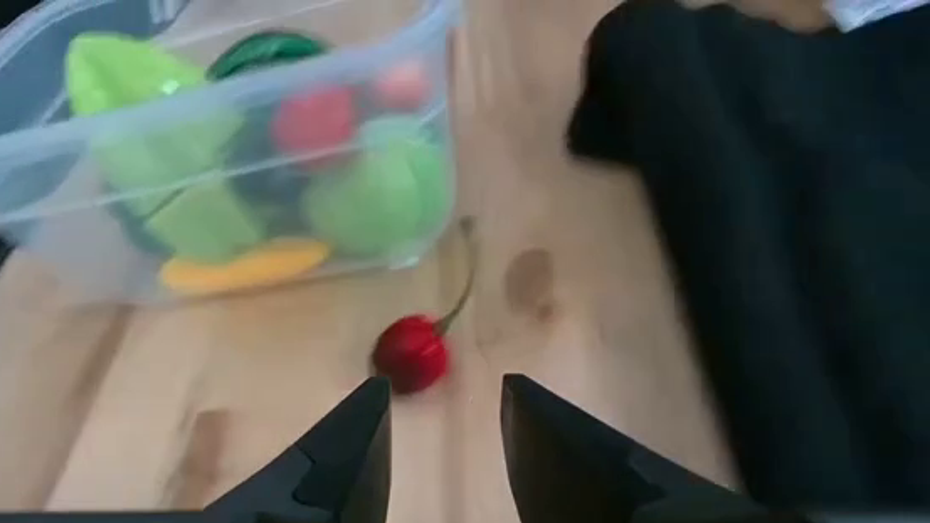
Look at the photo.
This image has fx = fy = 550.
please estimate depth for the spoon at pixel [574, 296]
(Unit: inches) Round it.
Can't see any spoon.
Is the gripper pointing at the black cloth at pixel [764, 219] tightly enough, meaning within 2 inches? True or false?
False.
